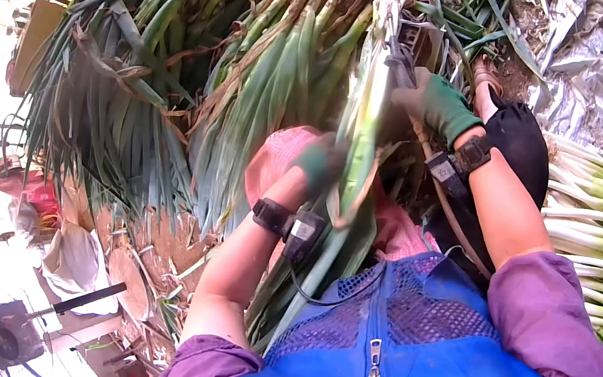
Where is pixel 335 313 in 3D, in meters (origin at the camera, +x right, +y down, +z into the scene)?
(0.033, 0.135, 0.278)

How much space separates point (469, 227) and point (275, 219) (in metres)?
0.273

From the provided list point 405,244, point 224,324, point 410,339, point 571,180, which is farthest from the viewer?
point 571,180

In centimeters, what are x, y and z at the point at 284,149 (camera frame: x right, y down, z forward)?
(-3.1, -7.0, 50.0)

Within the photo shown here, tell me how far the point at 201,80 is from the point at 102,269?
1.508 m

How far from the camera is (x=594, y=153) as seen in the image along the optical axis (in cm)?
50.9

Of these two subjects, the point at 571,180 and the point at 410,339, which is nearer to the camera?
the point at 410,339

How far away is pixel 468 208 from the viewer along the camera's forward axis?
338 mm

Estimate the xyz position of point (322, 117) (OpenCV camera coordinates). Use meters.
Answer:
(0.044, -0.153, 0.589)

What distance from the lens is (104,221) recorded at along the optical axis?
1370mm

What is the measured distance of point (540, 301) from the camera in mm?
171

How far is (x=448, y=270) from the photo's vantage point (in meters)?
0.292

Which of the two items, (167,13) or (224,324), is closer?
(224,324)

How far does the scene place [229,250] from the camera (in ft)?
1.162

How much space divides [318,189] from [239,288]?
0.586ft

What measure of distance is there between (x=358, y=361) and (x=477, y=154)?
27.6cm

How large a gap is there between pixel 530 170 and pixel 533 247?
4.33 inches

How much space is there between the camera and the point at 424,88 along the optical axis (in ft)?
1.151

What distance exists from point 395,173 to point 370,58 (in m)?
0.373

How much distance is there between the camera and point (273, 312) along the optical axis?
1.350 feet

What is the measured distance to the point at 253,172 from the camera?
21.77 inches

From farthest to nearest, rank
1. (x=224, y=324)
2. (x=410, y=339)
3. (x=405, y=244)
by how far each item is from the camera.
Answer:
1. (x=405, y=244)
2. (x=224, y=324)
3. (x=410, y=339)
